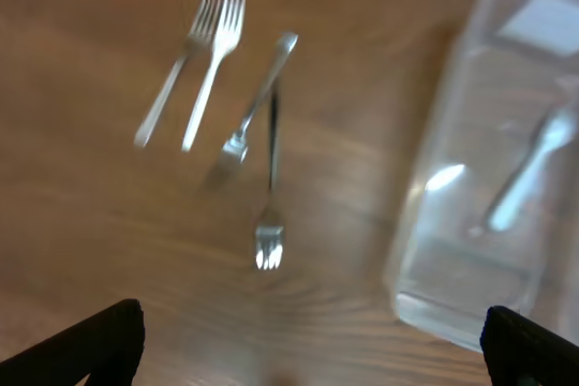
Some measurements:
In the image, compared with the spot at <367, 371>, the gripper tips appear higher.
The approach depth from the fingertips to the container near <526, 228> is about 25.2 cm.
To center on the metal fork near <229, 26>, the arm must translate left.
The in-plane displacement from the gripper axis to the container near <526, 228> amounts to 23.1 cm to the right and 12.8 cm down.
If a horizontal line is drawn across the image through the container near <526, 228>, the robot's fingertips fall below it.
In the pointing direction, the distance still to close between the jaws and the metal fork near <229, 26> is 35.3 cm.
